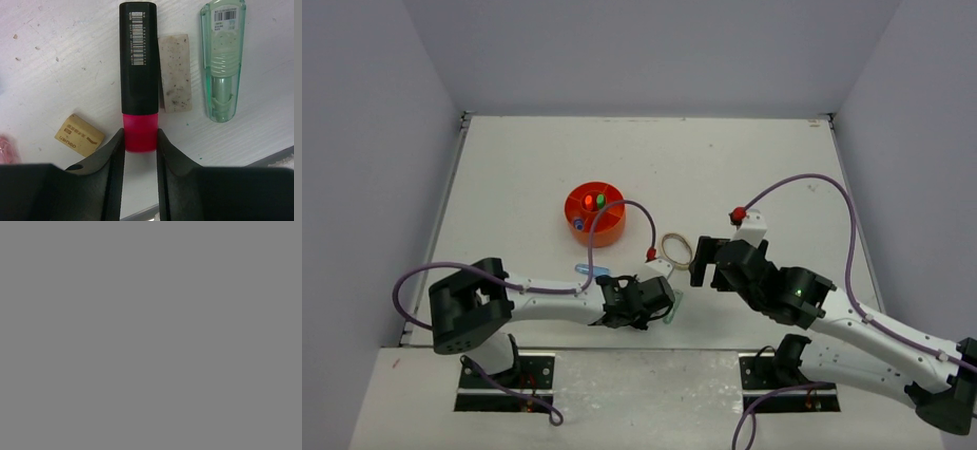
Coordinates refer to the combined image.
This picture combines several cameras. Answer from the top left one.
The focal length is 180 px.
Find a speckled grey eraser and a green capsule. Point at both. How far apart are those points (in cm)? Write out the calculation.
Speckled grey eraser: at (174, 74), depth ≈ 12.6 cm
Green capsule: at (223, 60), depth ≈ 12.1 cm
Gap across the image ≈ 3.3 cm
Depth gap = 12.6 - 12.1 = 0.5 cm
Total distance = √(gap across the image² + depth gap²) = √(3.3² + 0.5²) = 3.3 cm
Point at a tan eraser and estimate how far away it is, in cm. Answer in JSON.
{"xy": [79, 133], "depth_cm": 13.9}
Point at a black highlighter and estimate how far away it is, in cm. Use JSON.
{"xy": [138, 60], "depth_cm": 11.8}
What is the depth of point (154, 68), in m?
0.12
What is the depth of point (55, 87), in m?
0.14
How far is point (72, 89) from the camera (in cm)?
13.9
